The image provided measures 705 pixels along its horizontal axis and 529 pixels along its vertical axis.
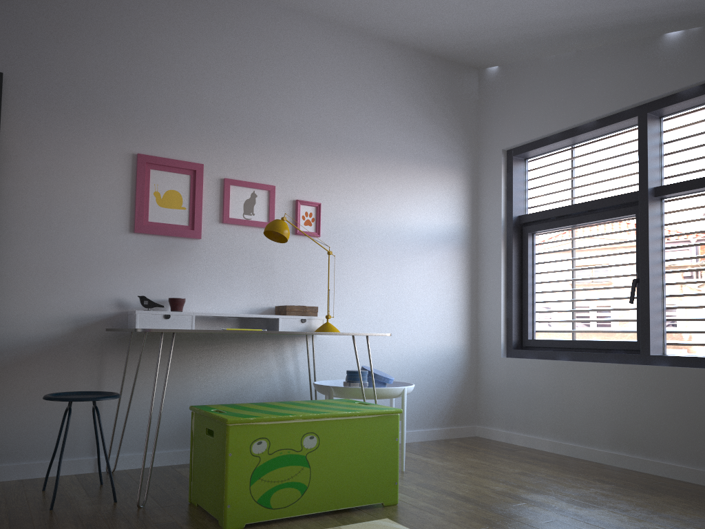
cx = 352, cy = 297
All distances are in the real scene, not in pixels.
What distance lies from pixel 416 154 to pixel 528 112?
0.83 metres

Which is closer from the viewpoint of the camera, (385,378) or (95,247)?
(95,247)

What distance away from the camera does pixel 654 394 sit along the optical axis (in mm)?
3400

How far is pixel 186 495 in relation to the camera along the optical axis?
109 inches

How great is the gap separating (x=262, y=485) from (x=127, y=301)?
149 centimetres

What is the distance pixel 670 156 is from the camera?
3568 mm

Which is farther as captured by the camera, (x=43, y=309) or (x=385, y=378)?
(x=385, y=378)

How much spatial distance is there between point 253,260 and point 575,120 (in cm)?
226

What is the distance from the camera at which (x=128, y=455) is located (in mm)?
3282

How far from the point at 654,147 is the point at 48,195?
3397 millimetres

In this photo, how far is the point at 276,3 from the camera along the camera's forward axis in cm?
385

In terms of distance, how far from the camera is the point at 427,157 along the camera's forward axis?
446 centimetres

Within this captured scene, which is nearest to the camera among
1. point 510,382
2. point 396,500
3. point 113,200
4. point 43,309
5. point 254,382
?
point 396,500

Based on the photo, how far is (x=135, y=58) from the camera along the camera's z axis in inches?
134

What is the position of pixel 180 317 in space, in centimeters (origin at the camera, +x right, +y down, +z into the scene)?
(-92, 10, 327)

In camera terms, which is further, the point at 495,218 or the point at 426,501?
the point at 495,218

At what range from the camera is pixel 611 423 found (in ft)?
11.9

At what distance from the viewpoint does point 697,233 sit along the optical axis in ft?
11.2

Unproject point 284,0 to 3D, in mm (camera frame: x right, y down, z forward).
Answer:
(-419, -1838, 3765)

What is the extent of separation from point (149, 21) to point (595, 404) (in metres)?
3.45

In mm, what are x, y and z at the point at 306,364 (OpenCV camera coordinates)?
(-295, 419, 3870)

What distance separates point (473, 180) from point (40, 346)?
10.5ft

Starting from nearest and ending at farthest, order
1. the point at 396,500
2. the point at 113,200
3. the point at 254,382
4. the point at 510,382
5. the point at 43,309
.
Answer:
the point at 396,500
the point at 43,309
the point at 113,200
the point at 254,382
the point at 510,382
